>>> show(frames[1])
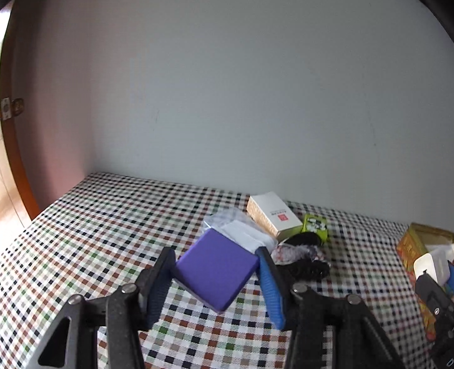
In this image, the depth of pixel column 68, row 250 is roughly 168 mm.
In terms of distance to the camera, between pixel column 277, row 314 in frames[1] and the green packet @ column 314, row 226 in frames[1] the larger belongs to the green packet @ column 314, row 226 in frames[1].
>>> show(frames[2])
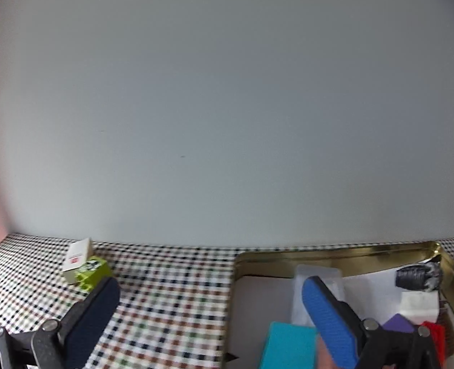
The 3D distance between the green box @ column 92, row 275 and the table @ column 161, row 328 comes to 116 mm.
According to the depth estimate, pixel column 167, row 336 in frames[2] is 159 mm from the camera.
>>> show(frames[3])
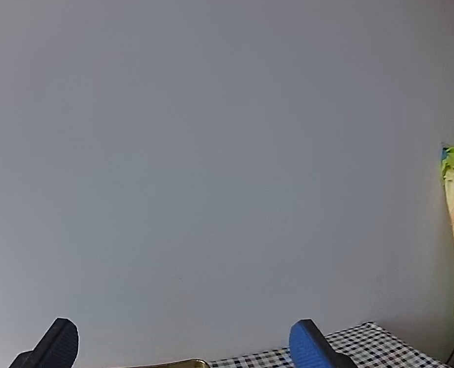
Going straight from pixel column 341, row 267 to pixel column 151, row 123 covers 308 mm.
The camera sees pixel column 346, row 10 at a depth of 433 mm.
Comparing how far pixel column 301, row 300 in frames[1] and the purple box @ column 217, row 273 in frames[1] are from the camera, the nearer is pixel column 301, row 300 in frames[1].
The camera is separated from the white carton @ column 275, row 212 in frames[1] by 244 mm.
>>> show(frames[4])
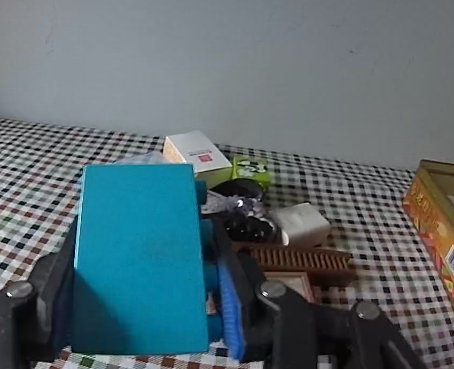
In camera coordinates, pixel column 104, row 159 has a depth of 329 mm.
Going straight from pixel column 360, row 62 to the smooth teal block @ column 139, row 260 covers 346 mm.
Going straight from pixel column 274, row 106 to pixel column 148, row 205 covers 301 mm.
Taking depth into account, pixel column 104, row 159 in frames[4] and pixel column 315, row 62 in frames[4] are 258 mm apart.
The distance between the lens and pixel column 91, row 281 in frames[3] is 285 mm.
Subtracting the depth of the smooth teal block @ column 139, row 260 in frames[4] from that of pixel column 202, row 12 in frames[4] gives 228 mm.
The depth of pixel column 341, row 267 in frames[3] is 390 mm.
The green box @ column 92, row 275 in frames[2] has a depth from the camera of 213 mm.
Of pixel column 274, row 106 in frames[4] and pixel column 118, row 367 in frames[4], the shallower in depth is pixel column 118, row 367 in frames[4].
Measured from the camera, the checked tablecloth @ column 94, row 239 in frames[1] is 195 mm away.
